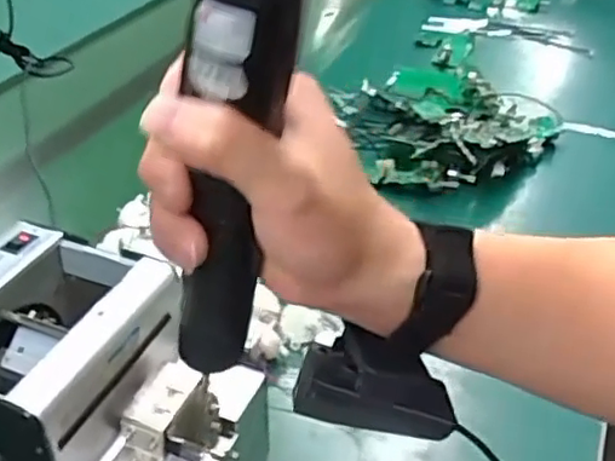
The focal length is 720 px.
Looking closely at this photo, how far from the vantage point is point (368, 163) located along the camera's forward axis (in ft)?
2.602

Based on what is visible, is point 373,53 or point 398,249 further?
point 373,53

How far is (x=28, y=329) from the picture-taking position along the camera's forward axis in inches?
15.58

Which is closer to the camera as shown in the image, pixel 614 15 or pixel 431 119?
pixel 431 119

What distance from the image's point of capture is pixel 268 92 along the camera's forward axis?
27.1 centimetres

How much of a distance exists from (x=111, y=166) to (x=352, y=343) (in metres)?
0.672

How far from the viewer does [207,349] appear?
1.132 ft

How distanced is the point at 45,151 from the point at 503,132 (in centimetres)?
55.2

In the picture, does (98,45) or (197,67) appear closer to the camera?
(197,67)

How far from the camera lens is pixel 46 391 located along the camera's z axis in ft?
1.111

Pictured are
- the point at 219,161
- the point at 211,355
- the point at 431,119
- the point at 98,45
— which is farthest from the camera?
the point at 98,45

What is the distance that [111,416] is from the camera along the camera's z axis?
0.400m

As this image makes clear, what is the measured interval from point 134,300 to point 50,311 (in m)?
0.101

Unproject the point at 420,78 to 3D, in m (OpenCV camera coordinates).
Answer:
(0.121, -0.166, 0.801)

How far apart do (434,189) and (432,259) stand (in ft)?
1.480

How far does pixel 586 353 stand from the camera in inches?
13.09

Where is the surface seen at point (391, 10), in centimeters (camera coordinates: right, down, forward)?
(12.4, -33.0, 109.8)

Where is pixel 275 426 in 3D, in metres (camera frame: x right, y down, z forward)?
(-0.023, 0.134, 0.494)

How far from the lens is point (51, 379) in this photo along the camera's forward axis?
345 millimetres

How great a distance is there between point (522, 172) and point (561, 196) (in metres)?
0.054

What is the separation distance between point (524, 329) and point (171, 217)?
0.519 feet

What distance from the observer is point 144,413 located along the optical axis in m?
0.379

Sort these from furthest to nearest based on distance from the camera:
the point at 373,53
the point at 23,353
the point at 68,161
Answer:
the point at 373,53, the point at 68,161, the point at 23,353
